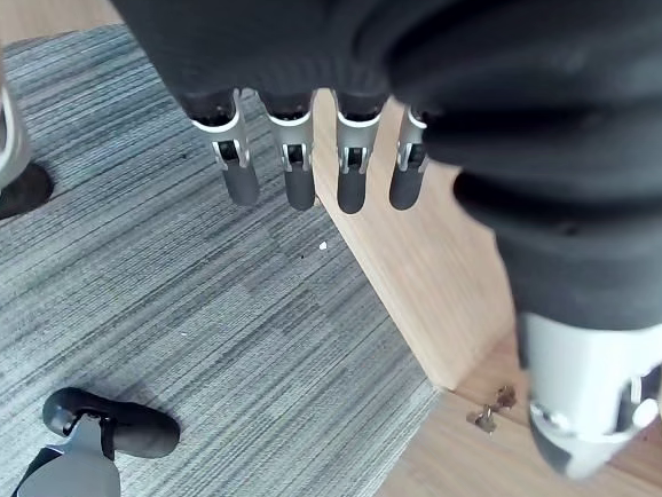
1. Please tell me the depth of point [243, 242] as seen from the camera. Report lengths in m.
0.610 metres
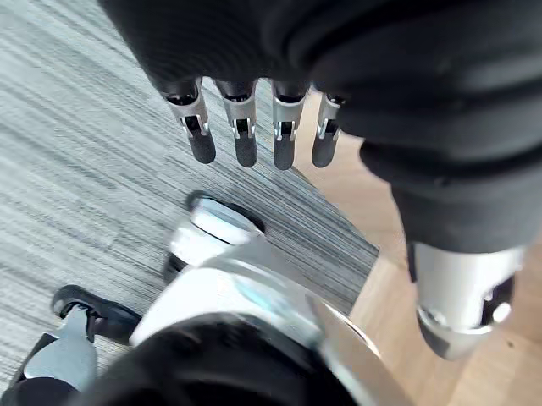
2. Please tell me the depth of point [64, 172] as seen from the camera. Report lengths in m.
0.516 metres
